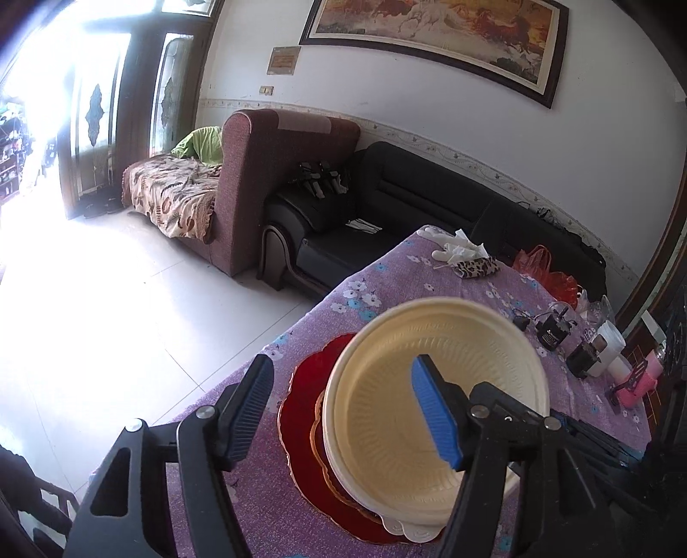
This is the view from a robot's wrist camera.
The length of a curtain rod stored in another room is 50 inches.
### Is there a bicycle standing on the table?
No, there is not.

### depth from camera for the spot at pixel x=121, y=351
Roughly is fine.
I'd estimate 866mm.

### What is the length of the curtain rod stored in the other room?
The curtain rod is 50 inches long.

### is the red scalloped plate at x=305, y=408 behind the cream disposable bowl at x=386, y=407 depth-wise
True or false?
true

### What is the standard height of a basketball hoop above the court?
10 feet (3.05 metres).

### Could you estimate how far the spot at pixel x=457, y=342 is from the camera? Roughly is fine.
The camera is 171mm from the spot at pixel x=457, y=342.

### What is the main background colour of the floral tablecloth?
Purple.

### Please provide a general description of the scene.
The image shows a living room with a table in the foreground, on which a bowl rests above a decorative plate, with black gripper fingers close by. Behind the table are a sofa and a large framed picture on the wall. Bright light enters through a doorway on the left.

